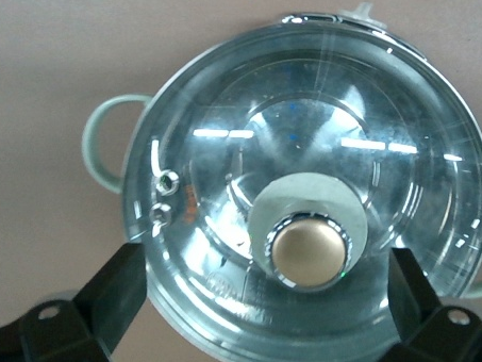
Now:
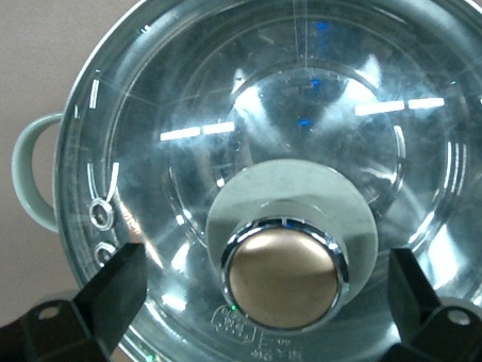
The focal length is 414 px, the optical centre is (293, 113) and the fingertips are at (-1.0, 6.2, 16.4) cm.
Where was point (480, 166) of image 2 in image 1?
[432, 202]
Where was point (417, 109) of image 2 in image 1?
[395, 151]
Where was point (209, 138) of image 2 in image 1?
[232, 140]
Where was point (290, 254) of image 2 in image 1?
[319, 237]
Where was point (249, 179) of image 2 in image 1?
[292, 182]
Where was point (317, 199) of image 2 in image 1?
[334, 205]
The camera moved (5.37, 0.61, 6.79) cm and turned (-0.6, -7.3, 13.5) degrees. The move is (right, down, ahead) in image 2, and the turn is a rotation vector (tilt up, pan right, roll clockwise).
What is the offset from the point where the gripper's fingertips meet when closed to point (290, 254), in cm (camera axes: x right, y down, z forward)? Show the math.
In image 1: (319, 237)
Lens distortion: small
Corrected for the turn = (319, 237) rotated by (0.6, 7.3, -13.5) degrees = (401, 219)
Parallax in x = 401 - 290 = 111 px
Pixels from centre = 401 - 293 = 108 px
Depth = (focal length · move right - pixels from centre · move ahead) / parallax = (414 · 5.37 - 108 · 6.79) / 111 = (2223.18 - 733.32) / 111 = 1489.86 / 111 = 13.4 cm
Right of the camera = (x - centre x) · depth / focal length = (290 - 293) · 13.4 / 414 = -0.1 cm
Down from the camera = (y - centre y) · depth / focal length = (254 - 113) · 13.4 / 414 = 4.6 cm
Offset = (right, down, depth) - fingertips = (-0.1, 4.6, 13.4) - (-1.0, 6.2, 16.4) = (0.9, -1.6, -3.0) cm
Would the fingertips close on that exact spot? no
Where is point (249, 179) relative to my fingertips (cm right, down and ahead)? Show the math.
In image 1: (292, 182)
Lens distortion: small
Corrected for the turn = (292, 182) rotated by (0.6, 7.3, -13.5) degrees = (360, 170)
Parallax in x = 360 - 249 = 111 px
Pixels from centre = 360 - 293 = 67 px
Depth = (focal length · move right - pixels from centre · move ahead) / parallax = (414 · 5.37 - 67 · 6.79) / 111 = (2223.18 - 454.93) / 111 = 1768.25 / 111 = 15.9 cm
Right of the camera = (x - centre x) · depth / focal length = (249 - 293) · 15.9 / 414 = -1.7 cm
Down from the camera = (y - centre y) · depth / focal length = (179 - 113) · 15.9 / 414 = 2.5 cm
Offset = (right, down, depth) - fingertips = (-1.7, 2.5, 15.9) - (-1.0, 6.2, 16.4) = (-0.7, -3.7, -0.5) cm
Would the fingertips close on that exact spot? no
